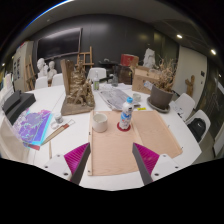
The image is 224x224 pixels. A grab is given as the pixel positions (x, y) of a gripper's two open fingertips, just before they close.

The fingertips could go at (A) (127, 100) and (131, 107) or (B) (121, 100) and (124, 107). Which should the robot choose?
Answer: A

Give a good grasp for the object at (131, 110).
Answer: [[121, 101], [135, 105]]

